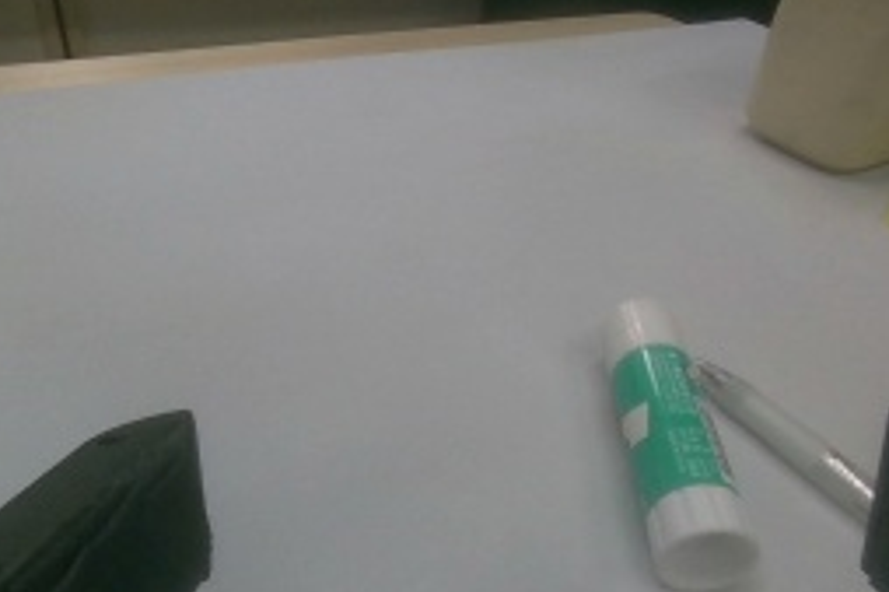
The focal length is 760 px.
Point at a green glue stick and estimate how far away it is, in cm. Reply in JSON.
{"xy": [701, 544], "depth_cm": 18.0}
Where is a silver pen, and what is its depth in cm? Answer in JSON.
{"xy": [834, 474], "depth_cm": 22.0}
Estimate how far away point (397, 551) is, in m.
0.193
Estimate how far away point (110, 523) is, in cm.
7.3
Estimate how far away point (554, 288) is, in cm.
29.4
